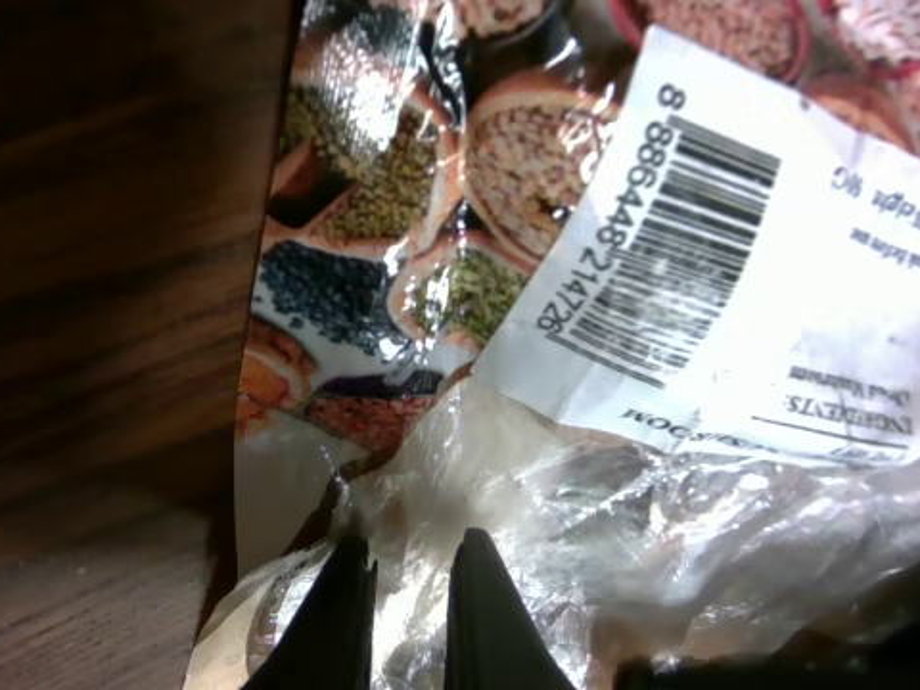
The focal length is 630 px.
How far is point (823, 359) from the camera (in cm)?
8.5
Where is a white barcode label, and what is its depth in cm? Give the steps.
Location: (713, 328)
Edges: (677, 450), (845, 127)
Span in the image = sqrt((845 - 677)**2 + (450 - 127)**2) = 364 px
True span ~ 4.5 cm
Depth = focal length * true span / span in the image = 630 * 4.5 / 364 = 7.8 cm
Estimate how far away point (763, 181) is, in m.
0.07
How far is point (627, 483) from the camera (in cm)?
9.3
